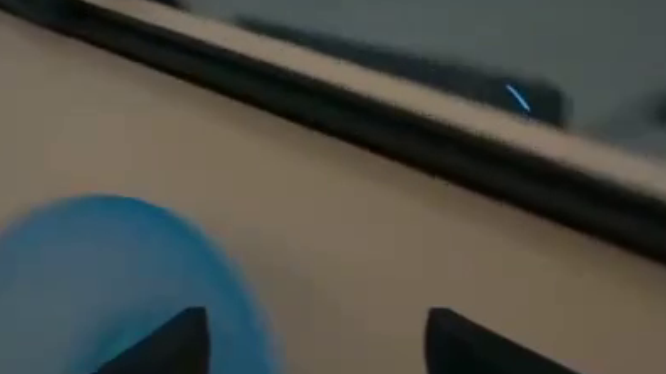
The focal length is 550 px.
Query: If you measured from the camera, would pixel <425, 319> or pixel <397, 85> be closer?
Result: Pixel <425, 319>, by the look of it.
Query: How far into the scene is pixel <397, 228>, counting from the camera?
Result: It's 25.6 cm away.
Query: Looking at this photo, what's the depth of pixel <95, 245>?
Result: 23.5 cm from the camera.
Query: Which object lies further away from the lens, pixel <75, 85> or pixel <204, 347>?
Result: That would be pixel <75, 85>.
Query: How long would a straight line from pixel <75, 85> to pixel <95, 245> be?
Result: Around 14.6 cm.
